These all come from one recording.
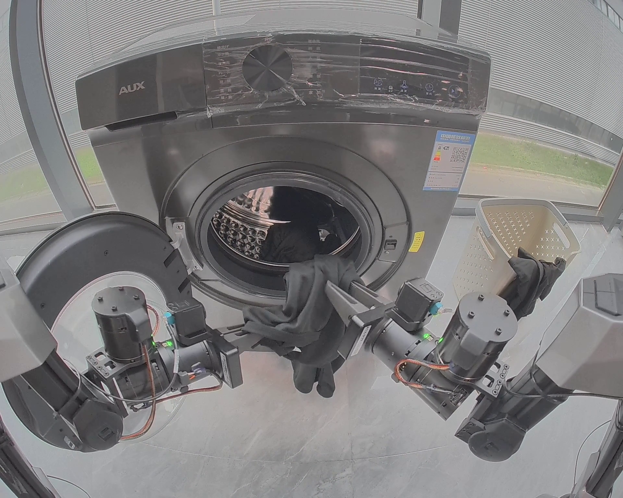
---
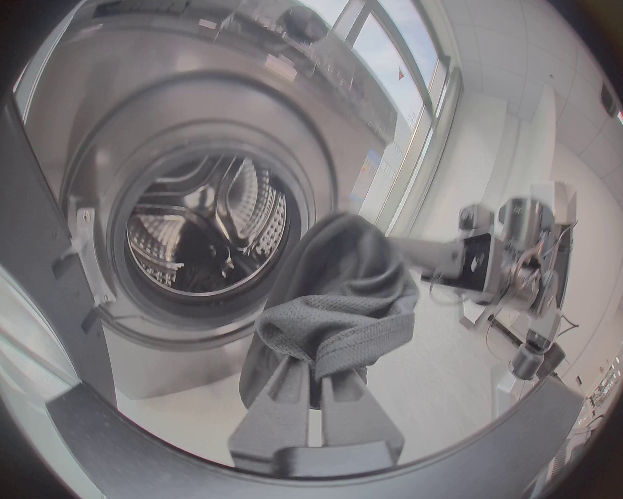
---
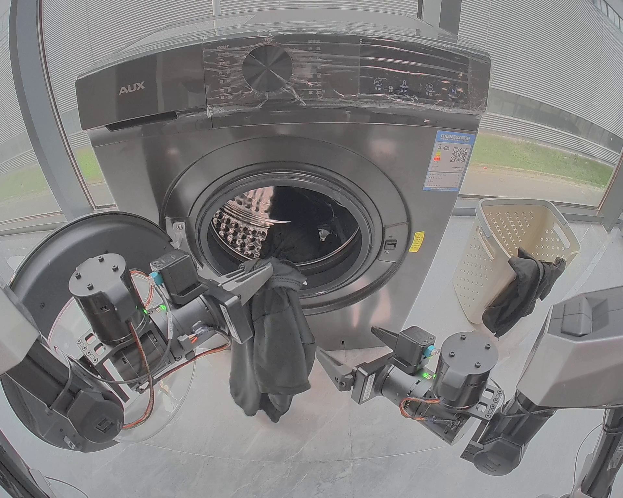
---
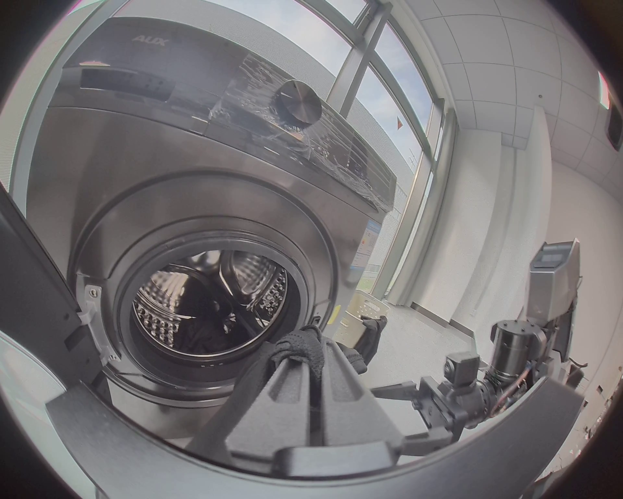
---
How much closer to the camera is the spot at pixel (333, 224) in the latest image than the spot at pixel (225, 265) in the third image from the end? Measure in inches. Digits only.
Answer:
11.0
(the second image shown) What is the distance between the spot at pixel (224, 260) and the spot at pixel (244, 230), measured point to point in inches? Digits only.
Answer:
5.0
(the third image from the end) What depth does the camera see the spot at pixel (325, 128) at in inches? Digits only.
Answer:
8.6
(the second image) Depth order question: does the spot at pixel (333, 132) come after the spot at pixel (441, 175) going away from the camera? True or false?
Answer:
False.
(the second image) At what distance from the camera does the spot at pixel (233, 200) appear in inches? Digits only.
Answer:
19.0
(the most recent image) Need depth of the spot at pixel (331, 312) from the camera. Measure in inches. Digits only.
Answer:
14.8
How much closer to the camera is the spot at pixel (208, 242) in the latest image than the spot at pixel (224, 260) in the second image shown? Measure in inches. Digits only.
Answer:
14.9
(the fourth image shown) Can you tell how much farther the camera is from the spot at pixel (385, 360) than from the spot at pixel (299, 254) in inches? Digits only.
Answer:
29.9
